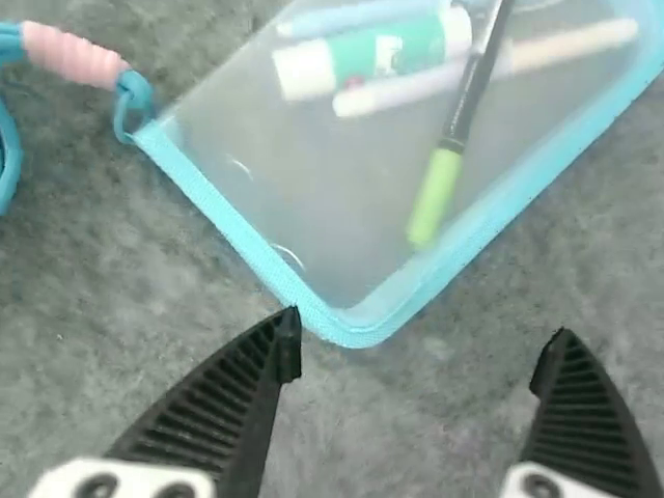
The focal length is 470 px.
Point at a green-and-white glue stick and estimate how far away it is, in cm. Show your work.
Pixel: (314, 67)
Edges: (278, 77), (471, 28)
Apparent size = √((471 - 278)² + (77 - 28)²) = 199 px
Actual size ≈ 9.1 cm
Depth = focal length · actual size / apparent size = 470 · 9.1 / 199 = 21.5 cm
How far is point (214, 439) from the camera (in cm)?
8.3
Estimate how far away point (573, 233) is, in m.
0.223
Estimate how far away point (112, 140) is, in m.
0.201
